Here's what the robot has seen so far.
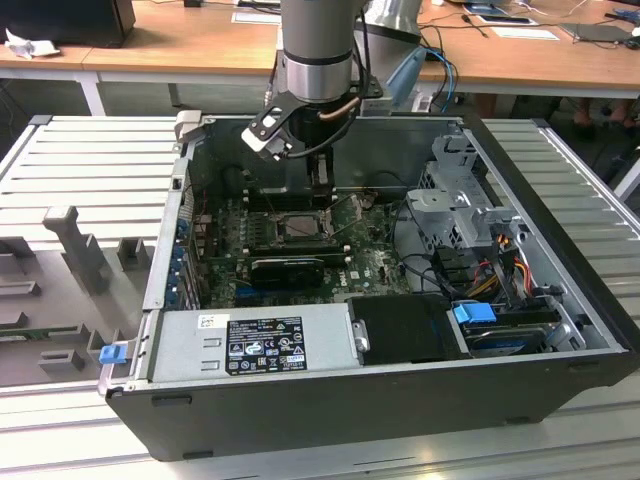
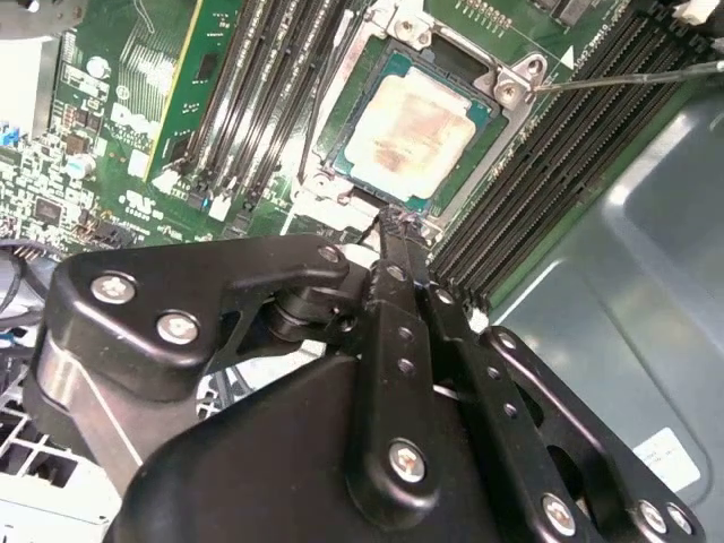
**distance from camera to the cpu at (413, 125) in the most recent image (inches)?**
7.0 in.

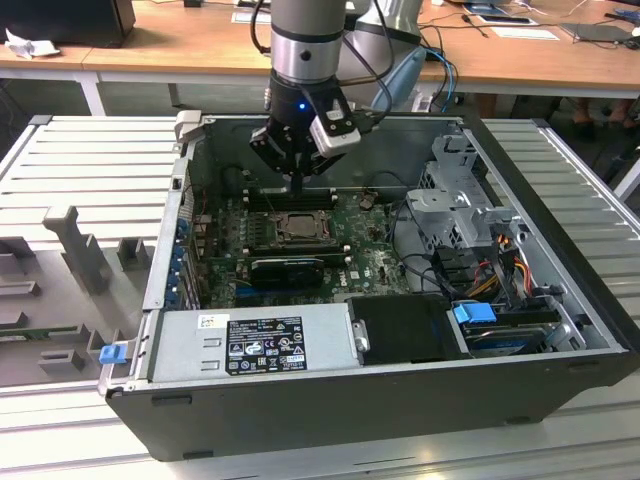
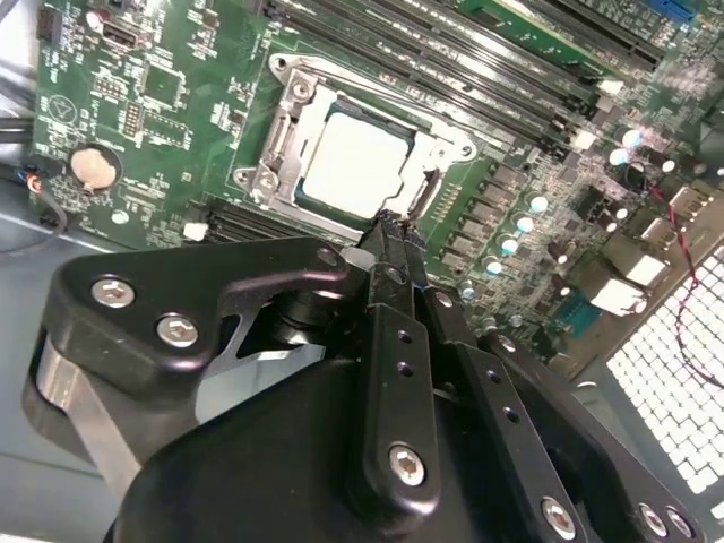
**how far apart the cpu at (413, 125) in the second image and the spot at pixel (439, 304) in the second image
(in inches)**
Roughly 3.4 in.

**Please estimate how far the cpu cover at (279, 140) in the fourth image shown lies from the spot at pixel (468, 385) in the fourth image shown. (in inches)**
About 6.0 in, straight-line.

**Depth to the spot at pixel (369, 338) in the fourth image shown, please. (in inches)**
Around 3.5 in.

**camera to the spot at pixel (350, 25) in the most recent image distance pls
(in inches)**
The camera is 7.3 in from the spot at pixel (350, 25) in the most recent image.

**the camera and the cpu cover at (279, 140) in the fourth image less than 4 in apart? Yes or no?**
no

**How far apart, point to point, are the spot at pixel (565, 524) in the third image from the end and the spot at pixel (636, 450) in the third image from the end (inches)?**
3.9 in

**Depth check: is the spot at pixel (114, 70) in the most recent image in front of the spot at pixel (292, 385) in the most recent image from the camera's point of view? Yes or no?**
no

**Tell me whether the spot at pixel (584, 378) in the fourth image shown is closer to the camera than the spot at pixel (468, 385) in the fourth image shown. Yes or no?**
no

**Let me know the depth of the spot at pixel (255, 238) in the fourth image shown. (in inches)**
About 9.3 in.

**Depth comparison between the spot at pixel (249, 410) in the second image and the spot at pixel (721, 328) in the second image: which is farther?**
The spot at pixel (721, 328) in the second image lies farther out.

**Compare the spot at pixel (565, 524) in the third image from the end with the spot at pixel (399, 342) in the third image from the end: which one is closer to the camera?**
The spot at pixel (565, 524) in the third image from the end, it seems.

